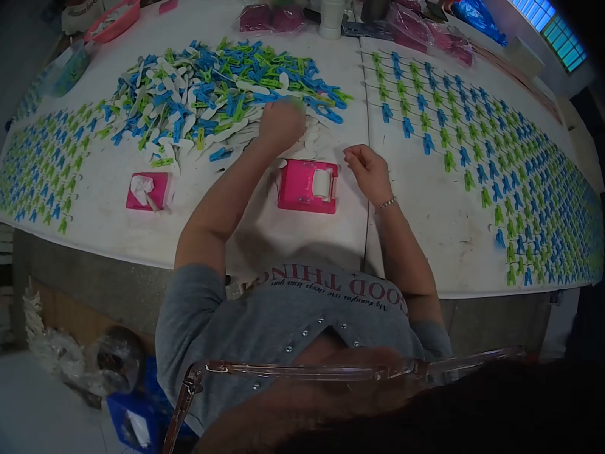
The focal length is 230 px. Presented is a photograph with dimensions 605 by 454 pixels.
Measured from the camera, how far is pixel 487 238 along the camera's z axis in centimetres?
45.7

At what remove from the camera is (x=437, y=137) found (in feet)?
1.588

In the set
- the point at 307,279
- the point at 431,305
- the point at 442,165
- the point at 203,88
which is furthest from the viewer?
the point at 442,165

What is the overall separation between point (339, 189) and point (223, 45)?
1.761 ft

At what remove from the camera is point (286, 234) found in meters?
0.459

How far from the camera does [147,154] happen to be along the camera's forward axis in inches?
18.02

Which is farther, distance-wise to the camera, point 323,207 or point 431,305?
point 323,207

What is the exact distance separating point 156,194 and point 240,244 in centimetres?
23.6

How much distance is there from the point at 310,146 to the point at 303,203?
14.1cm

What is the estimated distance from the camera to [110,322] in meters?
1.110

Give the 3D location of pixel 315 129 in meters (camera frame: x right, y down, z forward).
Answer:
(0.034, -0.218, 0.491)

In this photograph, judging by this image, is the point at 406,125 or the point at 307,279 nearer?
the point at 307,279

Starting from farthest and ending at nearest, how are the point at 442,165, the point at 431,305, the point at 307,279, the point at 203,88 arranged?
the point at 442,165 → the point at 203,88 → the point at 431,305 → the point at 307,279

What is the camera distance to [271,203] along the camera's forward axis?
47.1 cm

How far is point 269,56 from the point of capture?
0.501 metres

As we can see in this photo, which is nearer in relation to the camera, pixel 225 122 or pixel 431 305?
pixel 431 305

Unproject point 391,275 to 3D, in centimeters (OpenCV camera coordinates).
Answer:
(17.1, 9.1, 41.5)

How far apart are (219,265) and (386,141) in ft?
1.412

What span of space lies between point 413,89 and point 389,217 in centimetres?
39.7

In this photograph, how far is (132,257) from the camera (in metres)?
0.446

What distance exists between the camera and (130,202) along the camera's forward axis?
0.450 m

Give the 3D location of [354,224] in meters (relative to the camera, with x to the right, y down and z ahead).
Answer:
(0.108, -0.006, 0.469)

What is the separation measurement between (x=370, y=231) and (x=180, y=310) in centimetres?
37.9
